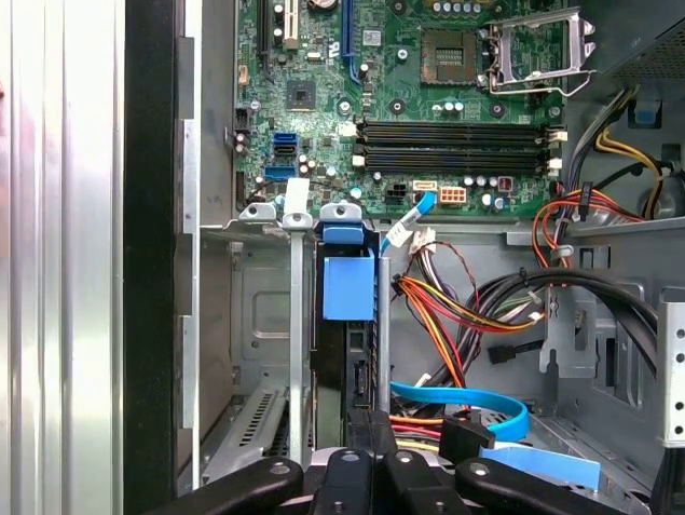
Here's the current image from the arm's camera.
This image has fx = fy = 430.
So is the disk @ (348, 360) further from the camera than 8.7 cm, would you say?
yes
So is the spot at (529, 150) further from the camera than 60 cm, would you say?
no
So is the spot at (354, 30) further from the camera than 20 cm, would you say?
yes
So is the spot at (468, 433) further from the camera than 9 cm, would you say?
yes
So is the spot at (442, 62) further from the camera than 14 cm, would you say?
yes
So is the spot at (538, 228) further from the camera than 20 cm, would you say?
yes
